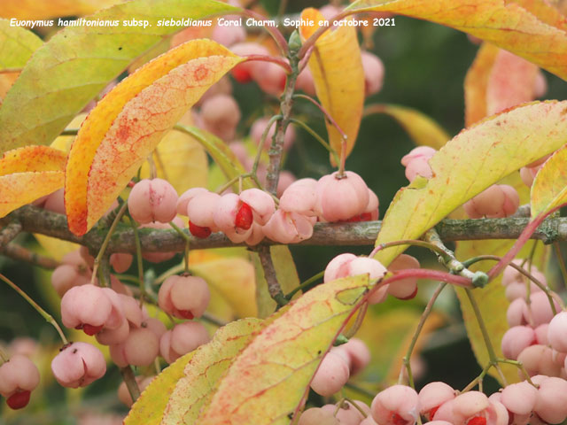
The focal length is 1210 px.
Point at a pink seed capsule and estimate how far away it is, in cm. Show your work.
Location: (78, 365)
Edge pixels: (51, 371), (104, 359)
Apparent size = sqrt((104 - 51)^2 + (371 - 359)^2) = 54 px
Physical size: about 1.2 cm
Distance from the camera = focal length * physical size / apparent size = 1210 * 1.2 / 54 = 26.9 cm
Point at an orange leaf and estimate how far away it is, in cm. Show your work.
Location: (135, 125)
Edge pixels: (66, 212), (208, 40)
Apparent size = sqrt((208 - 66)^2 + (212 - 40)^2) = 223 px
Physical size: about 4.5 cm
Distance from the camera = focal length * physical size / apparent size = 1210 * 4.5 / 223 = 24.4 cm
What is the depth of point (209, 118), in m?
0.39
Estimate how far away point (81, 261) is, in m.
0.30
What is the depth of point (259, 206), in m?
0.26
